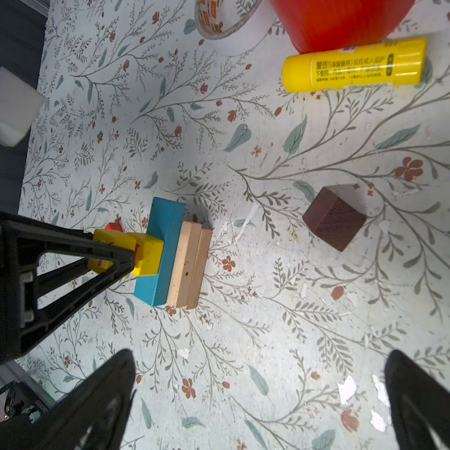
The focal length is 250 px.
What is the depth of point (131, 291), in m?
0.308
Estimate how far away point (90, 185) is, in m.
0.383
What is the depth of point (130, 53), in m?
0.363
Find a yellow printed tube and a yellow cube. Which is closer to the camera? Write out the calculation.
Yellow printed tube: at (389, 61), depth ≈ 16.0 cm
Yellow cube: at (149, 246), depth ≈ 20.8 cm
Depths: 16.0 < 20.8
Closer to the camera: yellow printed tube
